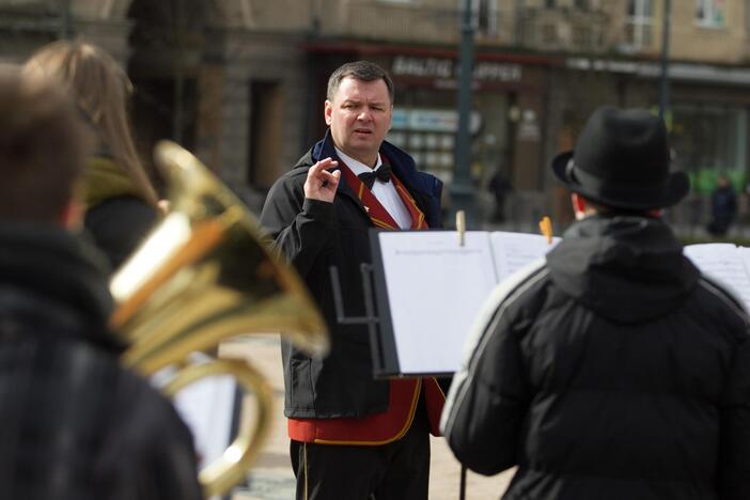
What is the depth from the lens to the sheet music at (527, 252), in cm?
742.0
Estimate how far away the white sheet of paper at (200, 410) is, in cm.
440.3
